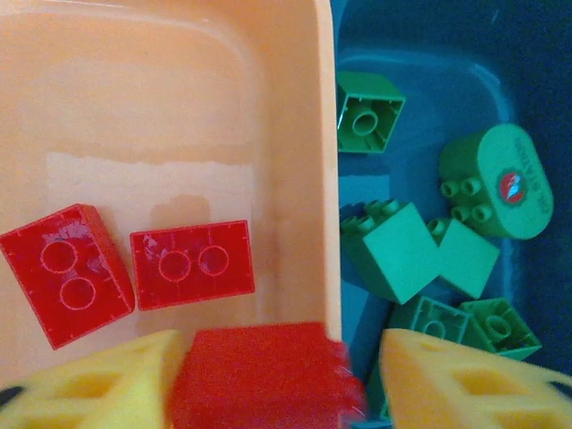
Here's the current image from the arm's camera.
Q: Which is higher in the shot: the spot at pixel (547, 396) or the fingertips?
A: The fingertips.
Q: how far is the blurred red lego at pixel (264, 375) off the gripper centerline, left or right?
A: Left: 0.2 inches.
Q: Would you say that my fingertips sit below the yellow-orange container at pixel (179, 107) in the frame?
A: Yes.
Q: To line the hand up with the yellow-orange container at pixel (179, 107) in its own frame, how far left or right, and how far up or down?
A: Left: 2.0 inches; up: 1.7 inches.
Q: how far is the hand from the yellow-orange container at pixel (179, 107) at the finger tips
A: 5.1 inches.
